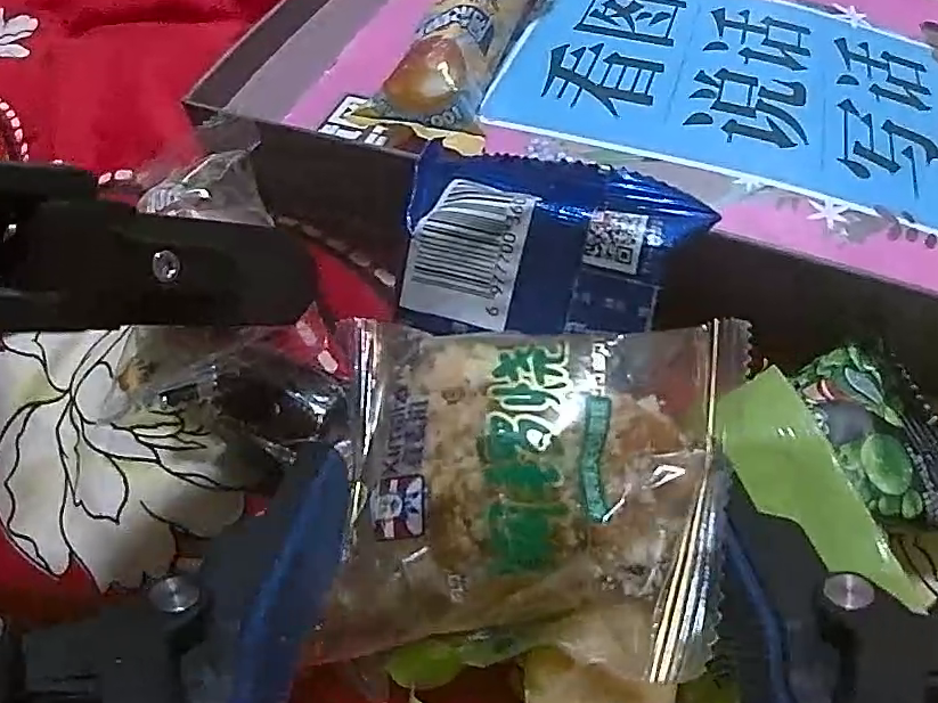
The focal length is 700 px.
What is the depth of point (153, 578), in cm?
12.5
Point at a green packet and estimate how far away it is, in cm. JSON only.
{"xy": [866, 405], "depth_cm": 12.8}
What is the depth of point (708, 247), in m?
0.144
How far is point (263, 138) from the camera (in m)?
0.174
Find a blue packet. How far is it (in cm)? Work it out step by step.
Location: (519, 245)
Edges: (410, 235), (664, 269)
Apparent size = sqrt((664 - 410)^2 + (269 - 235)^2) = 256 px
True size: about 4.9 cm
Depth = focal length * true size / apparent size = 700 * 4.9 / 256 = 13.4 cm
